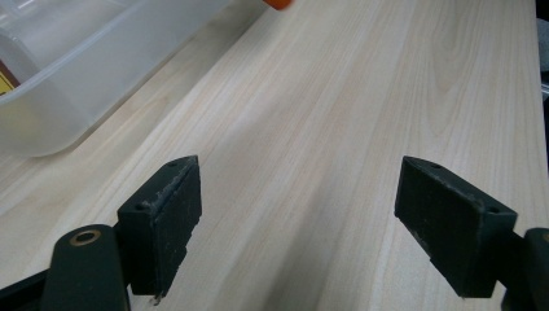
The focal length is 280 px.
For the log: distance between the point at x=250, y=148 and the point at x=354, y=185, in cm?
Answer: 6.3 centimeters
The point at x=253, y=39: more than 16 centimeters from the lens or not?
Answer: yes
what is distance of the point at x=456, y=165 to the camera
Measure in cm.
Answer: 16.8 centimeters
am i right that the point at x=61, y=149 is further from camera than the point at x=21, y=261
Answer: yes
Which of the point at x=522, y=118 and the point at x=250, y=148 is at the front, depth-wise?
Answer: the point at x=250, y=148
How far away does the point at x=354, y=185 sit from the point where this was shot, in cm?
Answer: 15.7 centimeters
